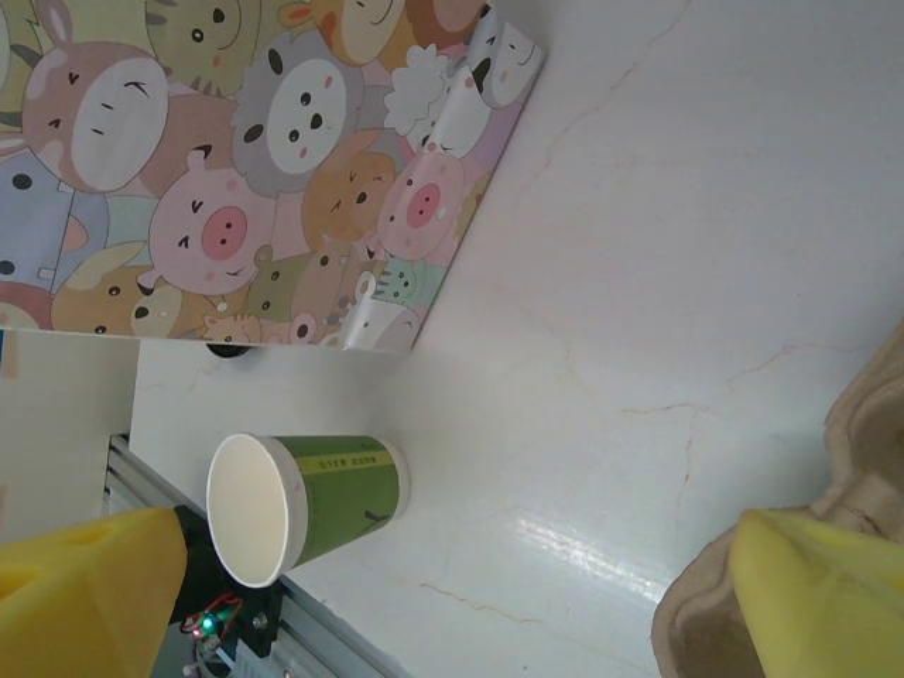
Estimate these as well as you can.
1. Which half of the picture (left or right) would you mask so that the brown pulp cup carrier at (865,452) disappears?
right
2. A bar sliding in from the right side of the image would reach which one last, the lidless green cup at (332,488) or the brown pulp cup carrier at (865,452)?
the lidless green cup
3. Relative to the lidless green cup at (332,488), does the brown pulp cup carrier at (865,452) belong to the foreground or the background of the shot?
the foreground
